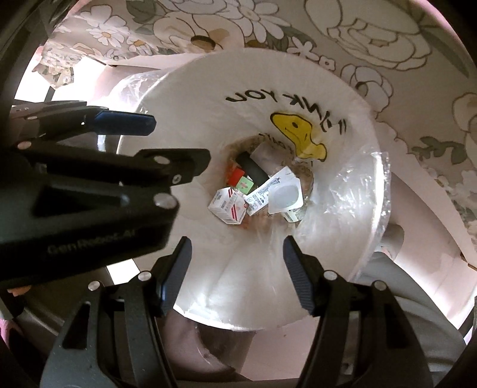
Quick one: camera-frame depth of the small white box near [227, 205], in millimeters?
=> Its depth is about 323 mm.
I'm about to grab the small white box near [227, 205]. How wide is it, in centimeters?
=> About 6.7 cm, judging by the image.
